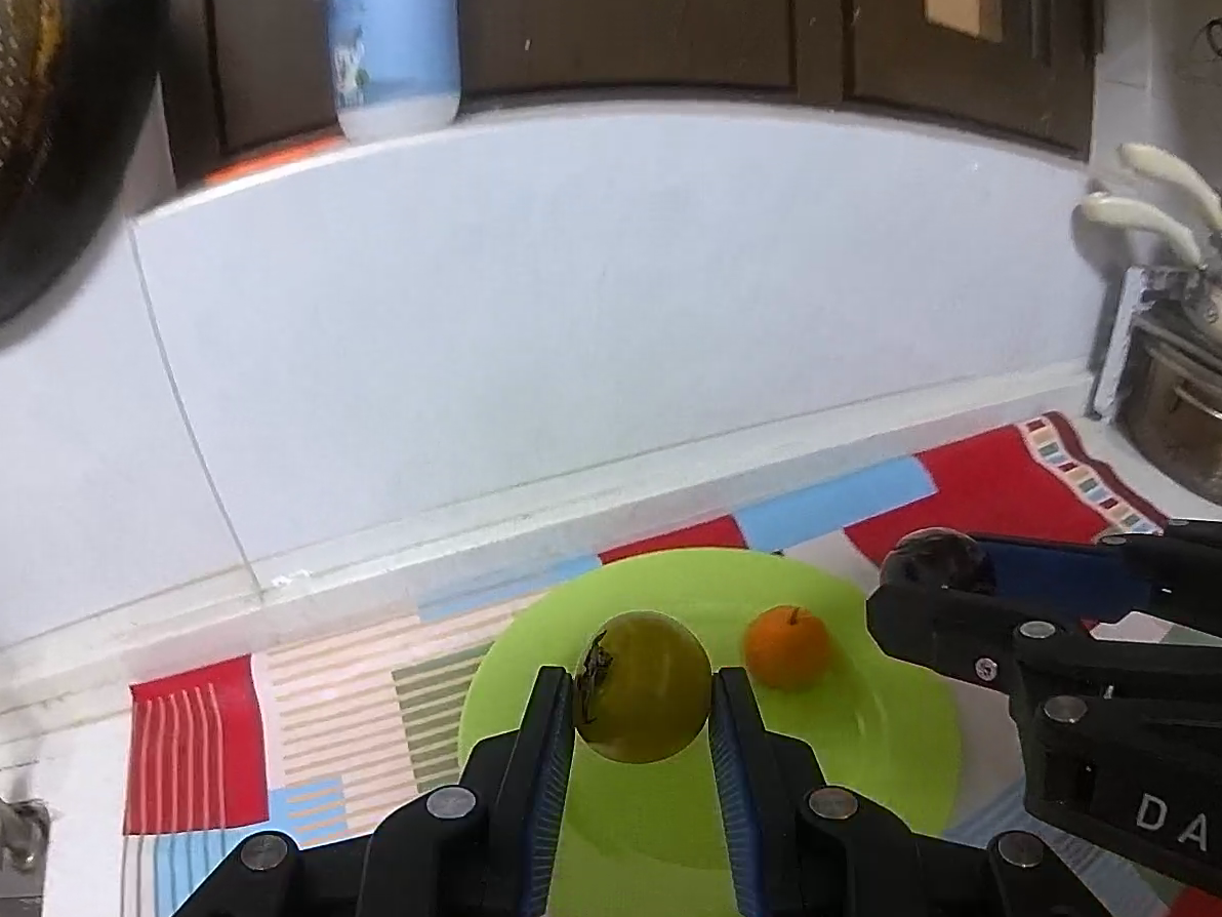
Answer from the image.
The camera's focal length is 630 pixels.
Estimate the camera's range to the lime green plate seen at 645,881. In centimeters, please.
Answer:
21.1cm
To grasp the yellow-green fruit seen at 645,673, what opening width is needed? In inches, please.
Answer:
1.0in
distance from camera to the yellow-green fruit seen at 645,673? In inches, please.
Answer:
4.3in
